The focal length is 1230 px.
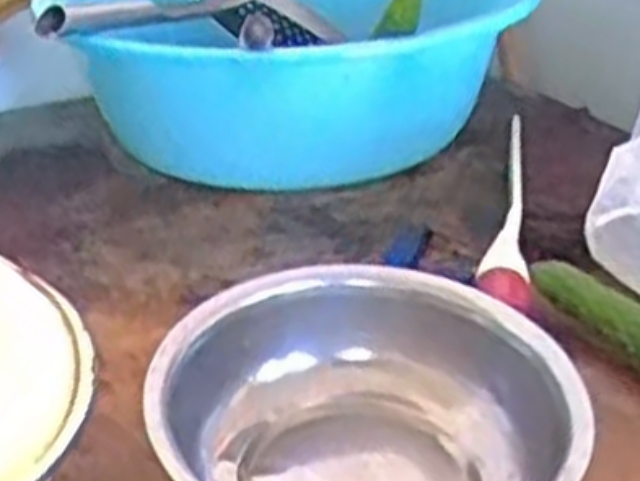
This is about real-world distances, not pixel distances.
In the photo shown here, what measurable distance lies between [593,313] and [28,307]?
31.2 cm

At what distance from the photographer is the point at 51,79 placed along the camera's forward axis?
1.061m

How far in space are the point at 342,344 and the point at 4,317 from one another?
0.574 ft

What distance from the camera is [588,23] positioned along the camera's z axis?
114.0 cm

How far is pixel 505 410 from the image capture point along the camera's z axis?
0.614 meters

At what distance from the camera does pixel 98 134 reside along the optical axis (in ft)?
3.207

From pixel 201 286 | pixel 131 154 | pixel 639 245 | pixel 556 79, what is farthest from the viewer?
pixel 556 79

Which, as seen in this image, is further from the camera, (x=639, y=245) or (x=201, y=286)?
(x=201, y=286)

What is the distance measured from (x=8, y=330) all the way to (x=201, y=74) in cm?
28.0

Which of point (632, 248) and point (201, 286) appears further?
point (201, 286)

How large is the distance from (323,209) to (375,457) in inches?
10.74

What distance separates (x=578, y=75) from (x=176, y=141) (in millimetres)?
502

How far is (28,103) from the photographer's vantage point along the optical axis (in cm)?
110.7

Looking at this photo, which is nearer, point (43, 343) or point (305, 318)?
point (43, 343)

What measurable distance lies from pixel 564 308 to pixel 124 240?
290 millimetres

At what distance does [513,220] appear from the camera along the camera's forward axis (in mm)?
772

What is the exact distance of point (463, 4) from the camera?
103.5 cm

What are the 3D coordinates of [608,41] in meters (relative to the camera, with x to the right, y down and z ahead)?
(0.262, -0.181, 1.135)

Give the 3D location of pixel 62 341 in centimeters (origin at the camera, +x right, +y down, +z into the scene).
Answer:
(-12.1, 4.8, 57.3)

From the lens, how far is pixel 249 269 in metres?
0.770

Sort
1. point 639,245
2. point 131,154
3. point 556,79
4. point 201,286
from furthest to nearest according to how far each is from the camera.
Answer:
point 556,79 > point 131,154 > point 201,286 > point 639,245

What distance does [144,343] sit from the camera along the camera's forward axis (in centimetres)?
69.8

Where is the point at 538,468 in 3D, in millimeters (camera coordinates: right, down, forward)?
(101, 106, 586)
